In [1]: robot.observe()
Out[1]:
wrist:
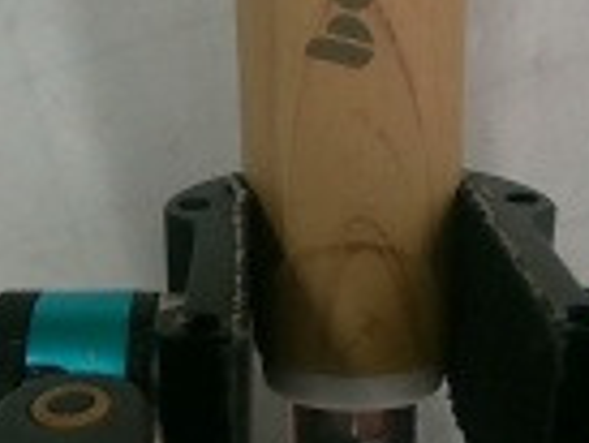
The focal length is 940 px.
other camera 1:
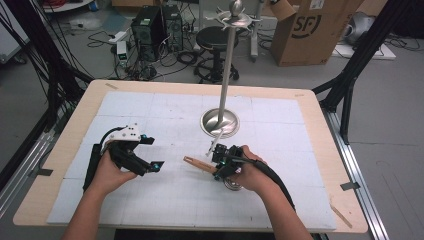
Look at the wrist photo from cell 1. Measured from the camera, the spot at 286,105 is 8 cm away.
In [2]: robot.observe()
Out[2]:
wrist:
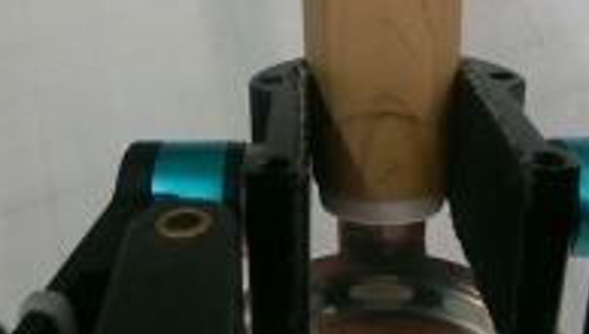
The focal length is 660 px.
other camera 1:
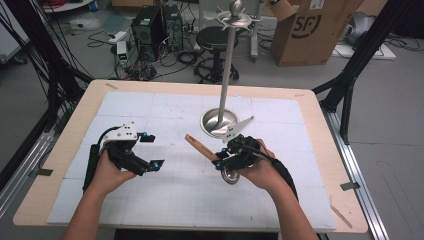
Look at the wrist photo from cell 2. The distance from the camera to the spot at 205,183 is 8 cm.
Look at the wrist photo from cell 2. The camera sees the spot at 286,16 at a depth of 22 cm.
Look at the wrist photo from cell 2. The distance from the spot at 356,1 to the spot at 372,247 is 3 cm.
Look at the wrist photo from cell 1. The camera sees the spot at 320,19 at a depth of 8 cm.
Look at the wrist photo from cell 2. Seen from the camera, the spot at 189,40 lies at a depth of 23 cm.
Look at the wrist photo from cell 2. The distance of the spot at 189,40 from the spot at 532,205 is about 18 cm.
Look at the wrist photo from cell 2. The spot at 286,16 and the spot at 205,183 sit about 16 cm from each other.
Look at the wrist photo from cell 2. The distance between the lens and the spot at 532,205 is 7 cm.
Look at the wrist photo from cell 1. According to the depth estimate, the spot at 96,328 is 7 cm from the camera.
